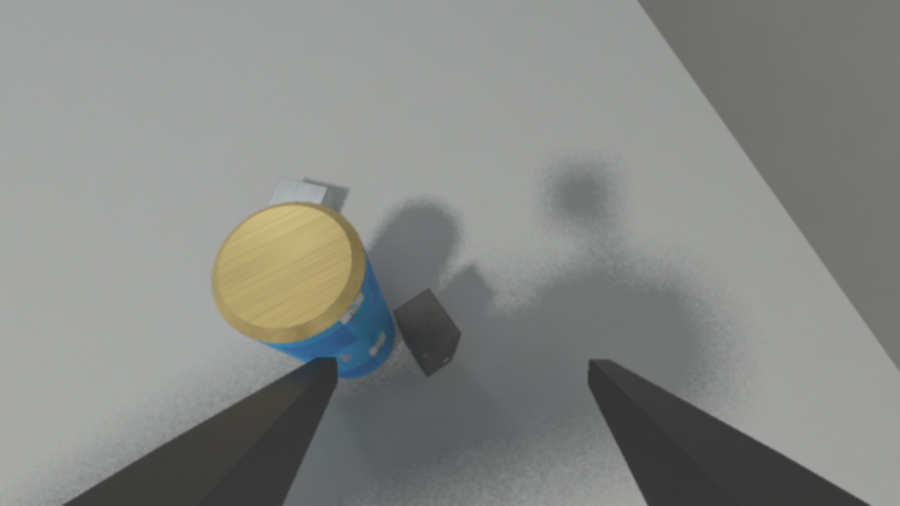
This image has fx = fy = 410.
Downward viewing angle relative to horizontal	68 degrees
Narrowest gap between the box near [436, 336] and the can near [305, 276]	0.6 cm
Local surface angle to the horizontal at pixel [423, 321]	0 degrees
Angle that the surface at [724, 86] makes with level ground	90 degrees
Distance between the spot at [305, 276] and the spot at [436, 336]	6.7 cm
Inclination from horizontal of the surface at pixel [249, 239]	0 degrees
